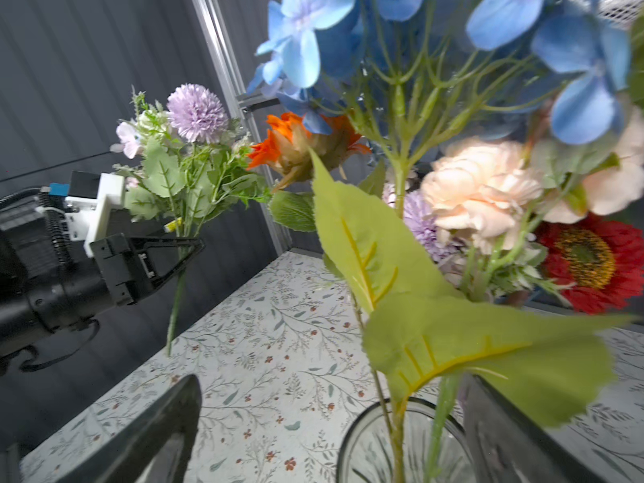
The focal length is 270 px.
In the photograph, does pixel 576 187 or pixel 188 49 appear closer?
pixel 576 187

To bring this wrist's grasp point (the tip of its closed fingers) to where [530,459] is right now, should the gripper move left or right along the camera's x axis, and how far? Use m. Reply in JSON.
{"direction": "right", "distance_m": 0.048}

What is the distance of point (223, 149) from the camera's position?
329 millimetres

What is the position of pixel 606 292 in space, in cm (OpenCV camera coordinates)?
(22.8, 3.8, 20.8)

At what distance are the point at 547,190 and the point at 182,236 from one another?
0.376 m

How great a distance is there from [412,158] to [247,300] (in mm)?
694

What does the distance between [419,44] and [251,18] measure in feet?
2.325

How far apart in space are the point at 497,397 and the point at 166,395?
9.6cm

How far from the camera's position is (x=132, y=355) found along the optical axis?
69.8cm

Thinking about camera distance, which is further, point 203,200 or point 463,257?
point 203,200

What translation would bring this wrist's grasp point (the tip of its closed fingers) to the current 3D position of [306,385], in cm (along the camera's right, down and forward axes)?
(-3.1, 19.7, 40.5)

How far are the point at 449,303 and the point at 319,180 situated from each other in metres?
0.075

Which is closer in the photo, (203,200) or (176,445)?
(176,445)

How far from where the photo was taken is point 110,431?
0.531m

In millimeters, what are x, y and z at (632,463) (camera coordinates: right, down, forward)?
(360, 239, 304)

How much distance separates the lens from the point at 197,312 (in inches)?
31.88

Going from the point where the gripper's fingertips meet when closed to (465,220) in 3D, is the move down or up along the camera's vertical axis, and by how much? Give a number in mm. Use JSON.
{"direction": "up", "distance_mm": 60}

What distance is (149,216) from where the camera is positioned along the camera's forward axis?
352 mm

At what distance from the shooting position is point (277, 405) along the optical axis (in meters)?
0.485

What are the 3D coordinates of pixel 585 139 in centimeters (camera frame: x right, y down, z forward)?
(9.8, -3.6, 9.5)

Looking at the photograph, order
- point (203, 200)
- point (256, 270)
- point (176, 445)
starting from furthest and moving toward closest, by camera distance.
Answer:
point (256, 270) > point (203, 200) > point (176, 445)

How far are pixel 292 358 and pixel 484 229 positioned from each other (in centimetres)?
49.5

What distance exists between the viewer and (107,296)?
0.945 ft

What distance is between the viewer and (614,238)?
0.700 ft

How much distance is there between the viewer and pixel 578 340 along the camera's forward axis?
0.304 feet

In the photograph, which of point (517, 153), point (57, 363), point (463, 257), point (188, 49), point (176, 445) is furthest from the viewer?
point (188, 49)

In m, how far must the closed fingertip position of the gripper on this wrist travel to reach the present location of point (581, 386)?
0.098
